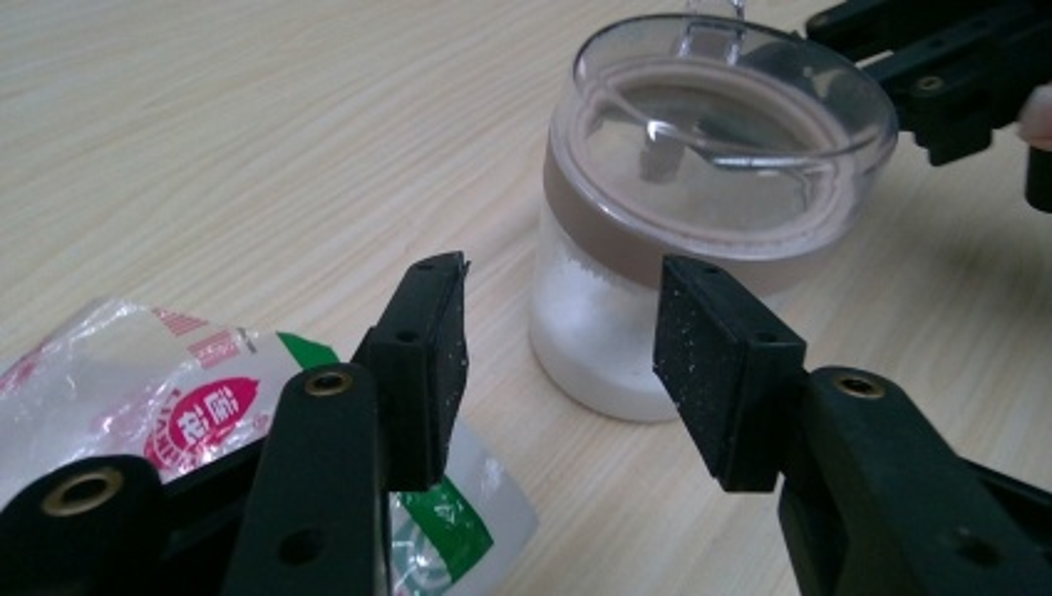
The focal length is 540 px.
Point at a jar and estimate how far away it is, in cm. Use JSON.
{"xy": [750, 185], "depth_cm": 12.4}
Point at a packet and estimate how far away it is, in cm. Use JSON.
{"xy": [152, 383], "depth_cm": 14.1}
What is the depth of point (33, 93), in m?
0.282
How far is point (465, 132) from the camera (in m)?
0.280
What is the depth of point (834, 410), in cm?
6.8
